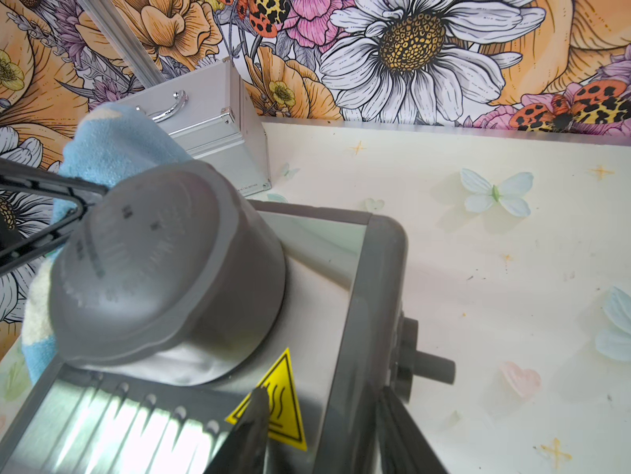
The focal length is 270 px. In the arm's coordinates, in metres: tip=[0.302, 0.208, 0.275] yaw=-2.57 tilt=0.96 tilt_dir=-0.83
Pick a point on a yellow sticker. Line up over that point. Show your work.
Yellow sticker: pixel (287, 428)
Where the gripper would land: (325, 399)
Offset right in the image ≈ -0.013 m
Offset up in the image ≈ -0.009 m
Image right, in the arm's axes = (cos(yaw), sin(yaw)) = (cos(-2.57), sin(-2.57)) = (-0.841, -0.541)
Image up, in the arm's axes = (-sin(yaw), cos(yaw)) = (0.541, -0.841)
Move = offset right × image right + offset up × image up = -0.013 × (-0.841, -0.541) + (-0.009) × (0.541, -0.841) = (0.006, 0.015) m
New position = tip + move = (0.302, 0.208) + (0.006, 0.015) = (0.308, 0.223) m
Length of the move = √(0.006² + 0.015²) = 0.016 m
Lined up to begin with (within 0.02 m)? 0.016 < 0.02, so yes
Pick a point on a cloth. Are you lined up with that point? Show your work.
Cloth: pixel (118, 145)
Where the gripper would land: (325, 399)
Offset right in the image ≈ -0.120 m
Offset up in the image ≈ 0.120 m
Image right, in the arm's axes = (cos(yaw), sin(yaw)) = (cos(-2.57), sin(-2.57)) = (-0.841, -0.541)
Image up, in the arm's axes = (-sin(yaw), cos(yaw)) = (0.541, -0.841)
Move = offset right × image right + offset up × image up = -0.120 × (-0.841, -0.541) + 0.120 × (0.541, -0.841) = (0.166, -0.036) m
New position = tip + move = (0.302, 0.208) + (0.166, -0.036) = (0.468, 0.172) m
Length of the move = √(0.166² + (-0.036)²) = 0.170 m
Lined up (within 0.02 m)? 0.170 ≥ 0.02, so no
